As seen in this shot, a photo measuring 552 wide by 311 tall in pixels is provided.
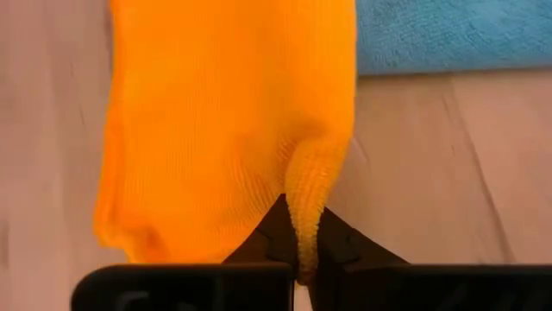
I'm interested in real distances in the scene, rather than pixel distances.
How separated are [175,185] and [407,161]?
0.12 m

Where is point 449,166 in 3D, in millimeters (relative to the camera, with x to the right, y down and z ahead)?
(80, 4, 127)

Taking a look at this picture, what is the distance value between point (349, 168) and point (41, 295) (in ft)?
0.62

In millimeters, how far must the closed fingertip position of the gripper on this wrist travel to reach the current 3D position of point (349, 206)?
35

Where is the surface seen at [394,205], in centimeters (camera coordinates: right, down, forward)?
(5.6, 2.2, 13.0)

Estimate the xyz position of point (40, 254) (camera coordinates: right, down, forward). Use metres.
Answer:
(-0.141, 0.058, 0.167)

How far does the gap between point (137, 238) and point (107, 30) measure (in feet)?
0.43

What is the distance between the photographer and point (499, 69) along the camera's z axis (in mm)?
128

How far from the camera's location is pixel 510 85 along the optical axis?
12.6 centimetres

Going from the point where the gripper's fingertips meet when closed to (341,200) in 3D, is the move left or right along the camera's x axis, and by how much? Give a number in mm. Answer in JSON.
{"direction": "right", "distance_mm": 22}

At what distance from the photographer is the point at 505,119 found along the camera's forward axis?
0.12m

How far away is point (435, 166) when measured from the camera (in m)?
0.13

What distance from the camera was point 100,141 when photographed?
168mm

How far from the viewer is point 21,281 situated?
16.7cm

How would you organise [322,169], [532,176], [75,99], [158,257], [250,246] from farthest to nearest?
[75,99] > [158,257] > [532,176] > [322,169] > [250,246]

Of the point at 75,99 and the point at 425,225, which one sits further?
the point at 75,99

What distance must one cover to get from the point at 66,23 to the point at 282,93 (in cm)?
16.5

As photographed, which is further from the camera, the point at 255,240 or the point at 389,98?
the point at 389,98

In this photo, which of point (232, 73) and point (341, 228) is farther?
point (232, 73)

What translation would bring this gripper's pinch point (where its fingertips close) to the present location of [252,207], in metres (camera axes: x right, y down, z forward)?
(-0.021, 0.006, 0.026)

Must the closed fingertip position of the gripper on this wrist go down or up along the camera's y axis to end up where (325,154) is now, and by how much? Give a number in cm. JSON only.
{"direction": "up", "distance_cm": 1.9}

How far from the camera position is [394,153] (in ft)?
0.43

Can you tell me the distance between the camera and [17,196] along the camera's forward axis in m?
0.18

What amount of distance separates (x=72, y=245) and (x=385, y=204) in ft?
0.58

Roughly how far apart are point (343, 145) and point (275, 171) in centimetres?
3.7

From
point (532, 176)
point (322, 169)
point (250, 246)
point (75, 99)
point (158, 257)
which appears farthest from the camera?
point (75, 99)

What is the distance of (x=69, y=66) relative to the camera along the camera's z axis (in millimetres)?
180
